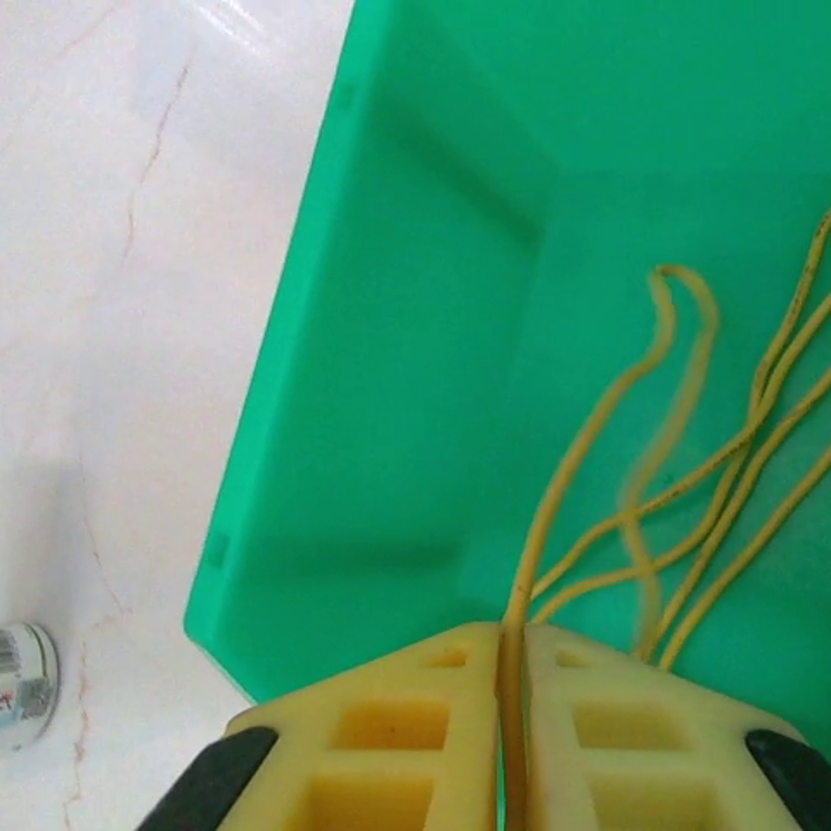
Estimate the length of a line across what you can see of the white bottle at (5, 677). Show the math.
Physical size ≈ 4.7 cm
Edges: (5, 625), (5, 752)
Size in the image = 752 − 625 = 127 px
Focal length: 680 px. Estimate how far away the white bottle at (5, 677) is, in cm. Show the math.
Distance from the camera = focal length × physical size ÷ size in the image = 680 × 4.7 ÷ 127 = 25.2 cm
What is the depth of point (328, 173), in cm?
12.8
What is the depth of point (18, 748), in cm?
26.4
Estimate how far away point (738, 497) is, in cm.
15.3
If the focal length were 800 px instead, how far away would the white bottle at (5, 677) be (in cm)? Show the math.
Distance from the camera = focal length × physical size ÷ size in the image = 800 × 4.7 ÷ 127 = 29.6 cm
